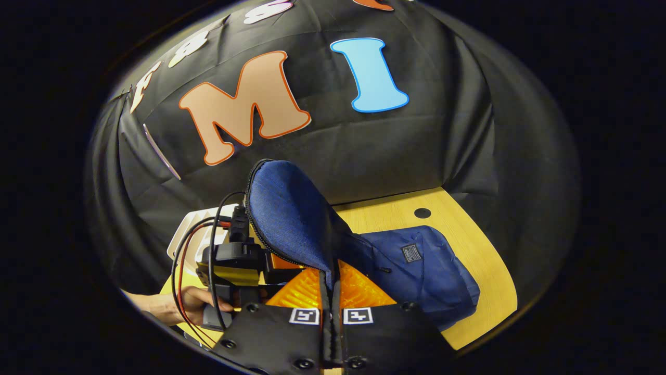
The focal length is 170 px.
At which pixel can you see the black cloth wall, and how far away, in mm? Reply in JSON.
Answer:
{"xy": [416, 140], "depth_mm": 444}

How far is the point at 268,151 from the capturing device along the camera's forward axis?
1.520 ft

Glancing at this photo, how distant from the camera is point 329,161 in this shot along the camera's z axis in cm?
50.1

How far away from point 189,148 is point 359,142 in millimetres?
573

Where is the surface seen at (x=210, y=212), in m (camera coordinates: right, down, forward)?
(-0.420, 0.034, 0.513)

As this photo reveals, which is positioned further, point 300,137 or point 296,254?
point 300,137

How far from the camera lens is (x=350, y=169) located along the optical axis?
0.52 m

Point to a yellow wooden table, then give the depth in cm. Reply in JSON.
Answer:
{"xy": [468, 250], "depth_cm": 32.3}

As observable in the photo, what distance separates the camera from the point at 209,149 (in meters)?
0.43

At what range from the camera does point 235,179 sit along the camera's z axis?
1.712 ft

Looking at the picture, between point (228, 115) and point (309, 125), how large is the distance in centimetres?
24.5

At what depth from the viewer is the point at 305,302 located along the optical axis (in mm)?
82

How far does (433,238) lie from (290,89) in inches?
22.08

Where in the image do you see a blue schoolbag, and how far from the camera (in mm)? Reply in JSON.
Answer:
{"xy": [426, 281], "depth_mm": 274}

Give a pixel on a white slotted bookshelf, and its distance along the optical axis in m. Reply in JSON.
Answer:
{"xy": [187, 224], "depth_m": 0.491}

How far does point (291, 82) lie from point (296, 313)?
1.671 feet

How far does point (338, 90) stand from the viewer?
362 mm

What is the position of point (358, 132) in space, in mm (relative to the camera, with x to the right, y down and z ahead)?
(89, -230, 442)

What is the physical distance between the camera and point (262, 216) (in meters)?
0.11
